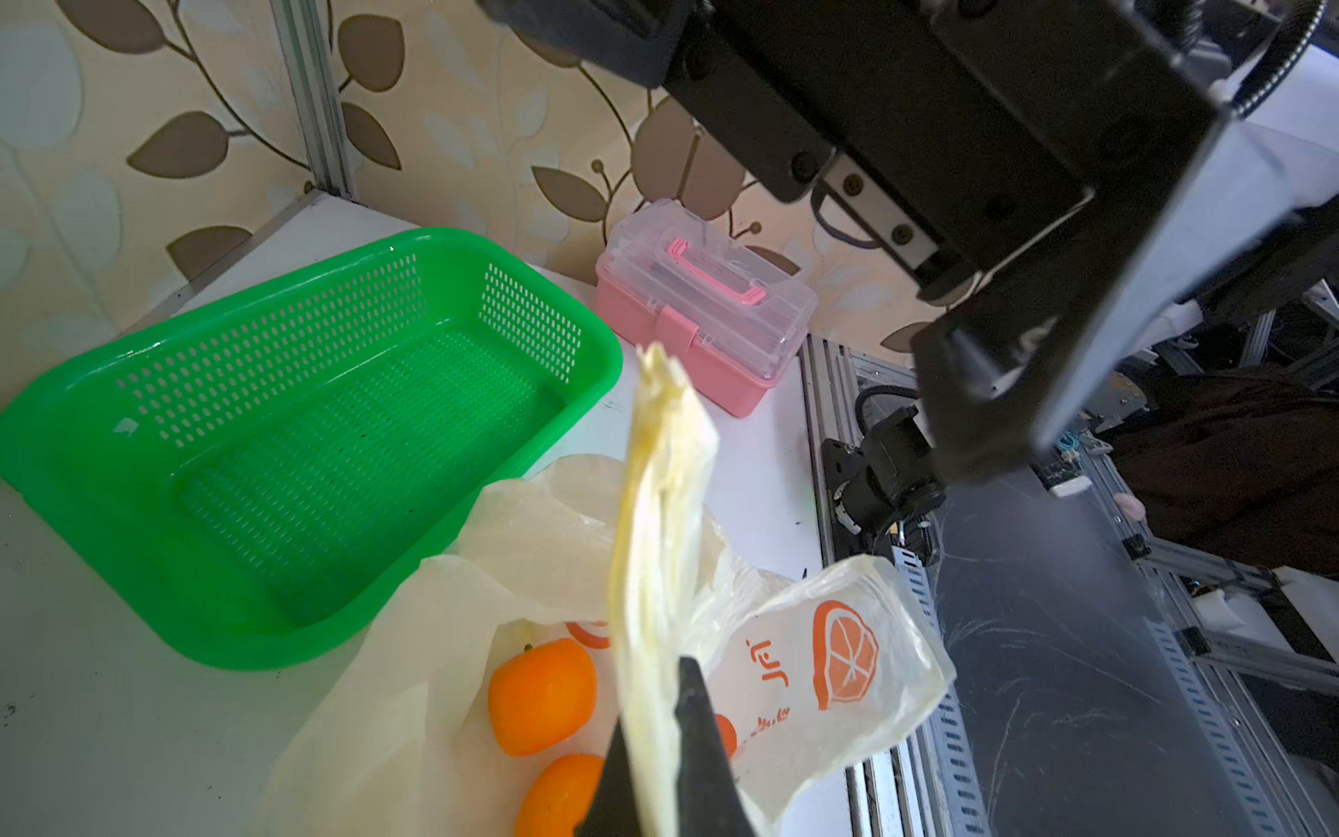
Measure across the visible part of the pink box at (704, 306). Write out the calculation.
Physical span ≈ 25.6 cm
Endpoints: (609, 243), (788, 362)
Span in the image = √((788 − 609)² + (362 − 243)²) = 215 px
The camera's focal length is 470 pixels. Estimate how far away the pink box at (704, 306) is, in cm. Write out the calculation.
Depth = focal length × physical span / span in the image = 470 × 25.6 / 215 = 56.0 cm
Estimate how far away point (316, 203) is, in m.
0.610
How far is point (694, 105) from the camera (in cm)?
14.3
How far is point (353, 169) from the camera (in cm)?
67.4
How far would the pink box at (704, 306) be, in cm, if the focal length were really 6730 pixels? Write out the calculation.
Depth = focal length × physical span / span in the image = 6730 × 25.6 / 215 = 801.3 cm
